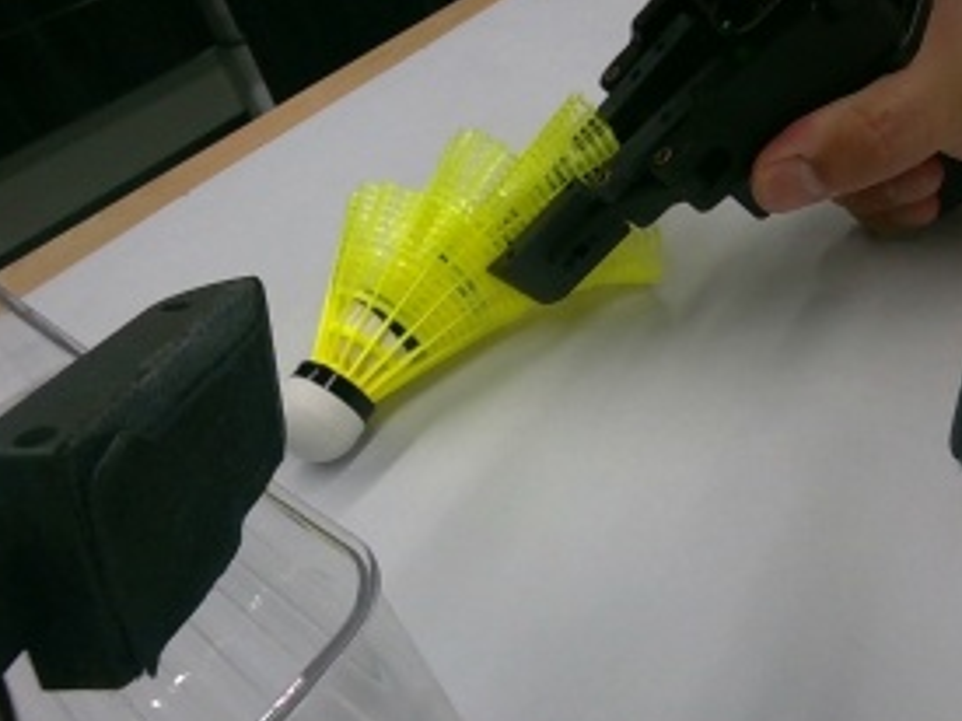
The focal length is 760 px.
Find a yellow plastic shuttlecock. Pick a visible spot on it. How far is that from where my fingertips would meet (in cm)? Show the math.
Where the fingertips would meet: pixel (630, 359), depth ≈ 11.2 cm
Yellow plastic shuttlecock: pixel (418, 302), depth ≈ 22.9 cm
Ahead = object depth − fingertip depth = 22.9 − 11.2 = 11.7 cm
Right of the fingertips ≈ -5.4 cm
Down from the fingertips ≈ -1.5 cm
Straight-line distance = √(ahead² + right² + down²) = √(11.7² + (-5.4)² + (-1.5)²) = 13.0 cm
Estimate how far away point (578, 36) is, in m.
0.489
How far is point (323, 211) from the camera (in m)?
0.365
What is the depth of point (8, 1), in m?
1.433
